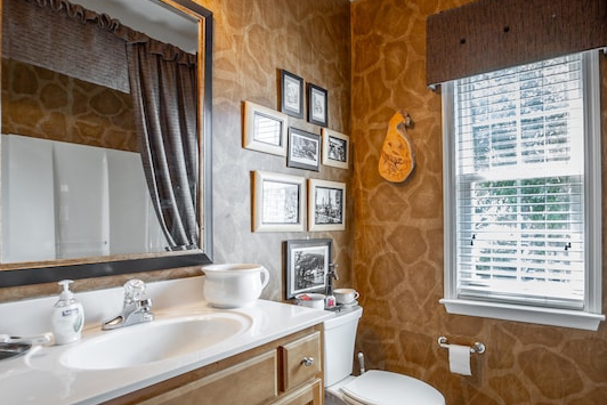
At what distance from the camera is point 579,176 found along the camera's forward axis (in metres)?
1.75

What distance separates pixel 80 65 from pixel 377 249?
1.80 meters

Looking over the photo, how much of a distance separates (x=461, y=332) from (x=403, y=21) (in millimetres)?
1872

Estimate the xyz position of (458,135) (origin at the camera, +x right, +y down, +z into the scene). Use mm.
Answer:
(885, -383, 2110)

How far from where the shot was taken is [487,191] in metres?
2.01

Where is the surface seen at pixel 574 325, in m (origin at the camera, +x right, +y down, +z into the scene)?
(1.28, 0.58, 1.69)

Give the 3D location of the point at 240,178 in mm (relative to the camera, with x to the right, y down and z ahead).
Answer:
(-290, -109, 1731)

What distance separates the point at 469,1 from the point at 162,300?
85.1 inches

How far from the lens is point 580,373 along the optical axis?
66.3 inches

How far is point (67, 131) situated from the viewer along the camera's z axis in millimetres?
1185

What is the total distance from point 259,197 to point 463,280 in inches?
48.7

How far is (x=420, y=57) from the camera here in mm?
2221

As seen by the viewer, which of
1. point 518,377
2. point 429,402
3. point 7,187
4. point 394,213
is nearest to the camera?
point 7,187

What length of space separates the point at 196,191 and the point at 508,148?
5.25 ft

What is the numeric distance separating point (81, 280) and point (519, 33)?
7.11ft

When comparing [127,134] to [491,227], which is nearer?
[127,134]

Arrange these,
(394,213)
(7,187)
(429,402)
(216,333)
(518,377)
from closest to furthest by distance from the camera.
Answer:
(7,187)
(216,333)
(429,402)
(518,377)
(394,213)

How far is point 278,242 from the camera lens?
1925mm

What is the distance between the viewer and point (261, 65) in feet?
6.12

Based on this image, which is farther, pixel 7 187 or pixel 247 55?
pixel 247 55

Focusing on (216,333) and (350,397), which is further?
(350,397)

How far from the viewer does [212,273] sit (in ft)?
4.59

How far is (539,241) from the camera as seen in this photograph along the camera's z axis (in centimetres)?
184
